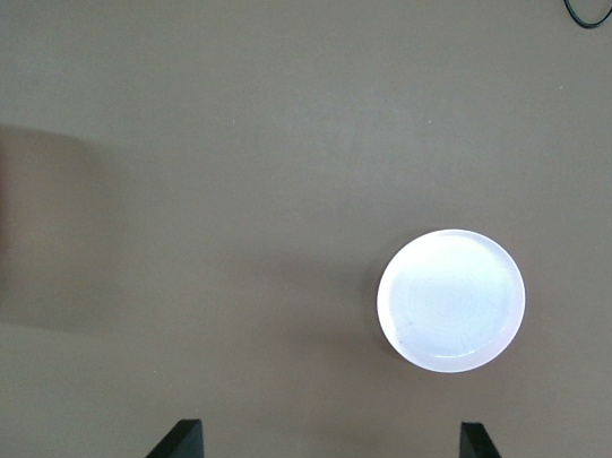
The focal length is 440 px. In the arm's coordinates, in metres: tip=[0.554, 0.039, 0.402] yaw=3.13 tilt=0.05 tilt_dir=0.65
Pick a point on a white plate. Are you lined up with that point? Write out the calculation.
White plate: pixel (450, 294)
Spot straight below the gripper: (365, 273)
Error right in the picture ≈ 0.109 m
Error up in the picture ≈ -0.027 m
Picture right, in the arm's axes = (cos(yaw), sin(yaw)) = (cos(3.13), sin(3.13)) = (-1.000, 0.012)
Picture up, in the arm's axes = (-sin(yaw), cos(yaw)) = (-0.012, -1.000)
Move = error right * picture right + error up * picture up = 0.109 * (-1.000, 0.012) + (-0.027) * (-0.012, -1.000) = (-0.109, 0.028) m
Goal = tip + move = (0.554, 0.039) + (-0.109, 0.028) = (0.445, 0.067) m
Length of the move = sqrt((-0.109)^2 + 0.028^2) = 0.113 m
Lined up (within 0.02 m)? 0.113 >= 0.02, so no
